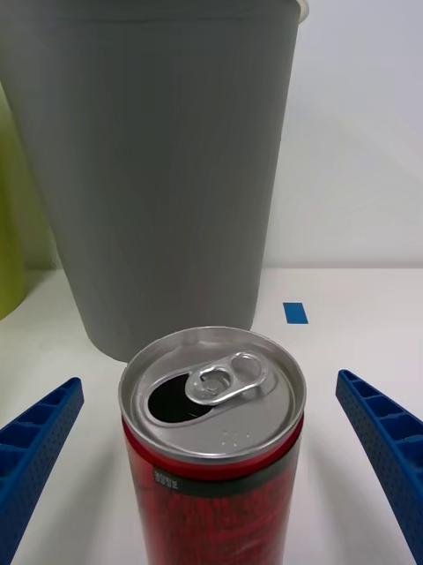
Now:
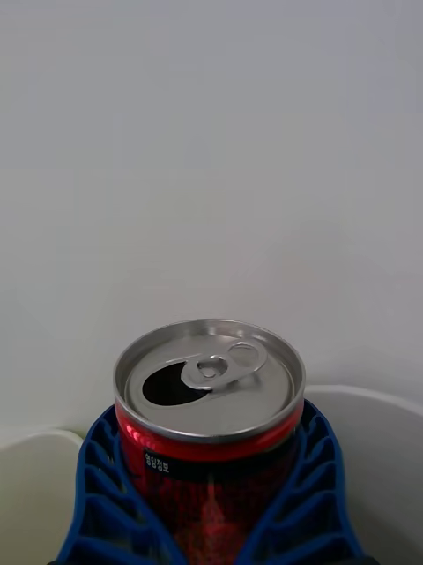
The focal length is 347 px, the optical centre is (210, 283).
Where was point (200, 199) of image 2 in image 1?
out of view
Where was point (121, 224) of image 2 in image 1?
out of view
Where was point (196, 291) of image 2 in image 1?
out of view
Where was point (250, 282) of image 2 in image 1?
out of view
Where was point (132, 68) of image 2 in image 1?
out of view
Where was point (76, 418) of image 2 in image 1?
out of view
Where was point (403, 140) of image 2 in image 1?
out of view
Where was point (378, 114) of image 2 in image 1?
out of view
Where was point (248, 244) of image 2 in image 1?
out of view
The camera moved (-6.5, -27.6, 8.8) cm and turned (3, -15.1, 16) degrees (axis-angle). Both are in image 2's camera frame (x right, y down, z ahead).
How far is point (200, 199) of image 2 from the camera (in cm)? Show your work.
In image 1: out of view, so can't triangulate
Depth by eye: about 20.7 cm
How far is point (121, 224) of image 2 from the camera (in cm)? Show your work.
In image 1: out of view, so can't triangulate
Depth by eye: about 22.2 cm
